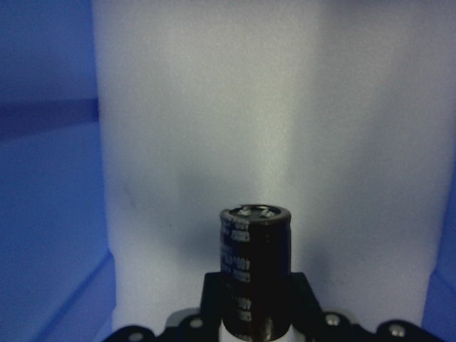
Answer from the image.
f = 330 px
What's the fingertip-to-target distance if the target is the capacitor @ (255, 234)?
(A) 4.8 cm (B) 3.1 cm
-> A
